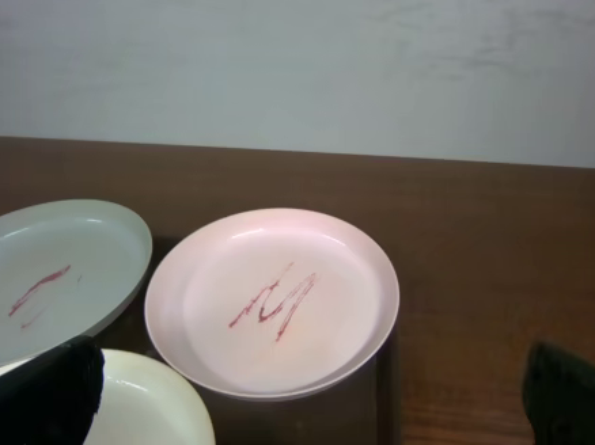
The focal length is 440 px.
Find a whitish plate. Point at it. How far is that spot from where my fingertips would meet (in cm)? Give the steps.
Where the fingertips would meet: pixel (308, 360), depth ~ 9.5 cm
Whitish plate: pixel (273, 297), depth ~ 34.6 cm
Ahead = object depth - fingertip depth = 34.6 - 9.5 = 25.1 cm
Right of the fingertips ~ -2.8 cm
Down from the fingertips ~ 4.3 cm
Distance = sqrt(ahead**2 + right**2 + down**2) = sqrt(25.1**2 + (-2.8)**2 + 4.3**2) = 25.6 cm
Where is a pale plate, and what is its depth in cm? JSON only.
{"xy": [152, 409], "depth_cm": 26.1}
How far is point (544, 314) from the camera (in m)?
0.35
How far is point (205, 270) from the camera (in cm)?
36.5
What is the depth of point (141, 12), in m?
0.58
